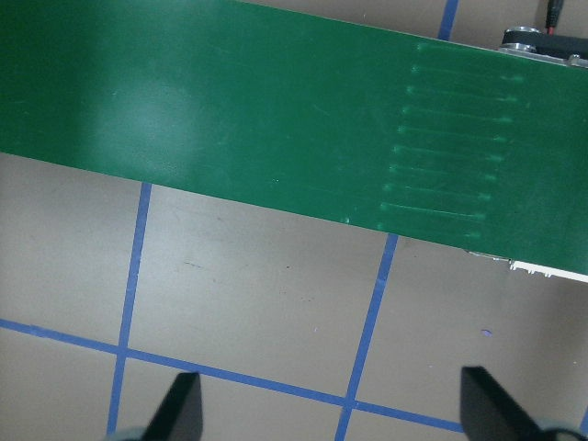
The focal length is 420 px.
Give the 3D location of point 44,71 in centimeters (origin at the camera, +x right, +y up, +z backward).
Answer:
(-19.8, 11.7, -33.1)

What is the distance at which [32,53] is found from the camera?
1.082ft

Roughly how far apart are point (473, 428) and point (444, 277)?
28.9 centimetres

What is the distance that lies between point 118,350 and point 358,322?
0.833 feet

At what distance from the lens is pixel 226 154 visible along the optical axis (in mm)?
333

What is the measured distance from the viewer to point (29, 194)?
42.4 centimetres

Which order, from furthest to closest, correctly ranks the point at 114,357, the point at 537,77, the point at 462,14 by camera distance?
the point at 114,357 > the point at 462,14 > the point at 537,77

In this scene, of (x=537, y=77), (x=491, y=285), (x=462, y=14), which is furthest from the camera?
(x=491, y=285)

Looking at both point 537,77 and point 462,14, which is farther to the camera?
point 462,14

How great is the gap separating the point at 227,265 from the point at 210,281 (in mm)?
24

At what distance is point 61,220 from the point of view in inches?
16.79

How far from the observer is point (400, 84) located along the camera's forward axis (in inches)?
12.47

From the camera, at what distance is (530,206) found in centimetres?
32.6

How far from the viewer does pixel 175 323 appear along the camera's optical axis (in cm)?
43.8

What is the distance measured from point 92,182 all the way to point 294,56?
0.238 meters

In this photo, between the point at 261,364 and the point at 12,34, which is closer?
the point at 12,34

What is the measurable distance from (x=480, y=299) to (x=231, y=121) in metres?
0.287

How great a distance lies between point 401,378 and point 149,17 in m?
0.398

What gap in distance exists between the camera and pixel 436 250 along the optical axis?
1.333 ft

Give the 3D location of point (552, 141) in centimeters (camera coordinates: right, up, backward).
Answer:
(19.1, 5.9, -31.7)

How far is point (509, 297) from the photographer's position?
16.13 inches

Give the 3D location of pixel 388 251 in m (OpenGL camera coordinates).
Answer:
(0.087, -0.030, -0.410)
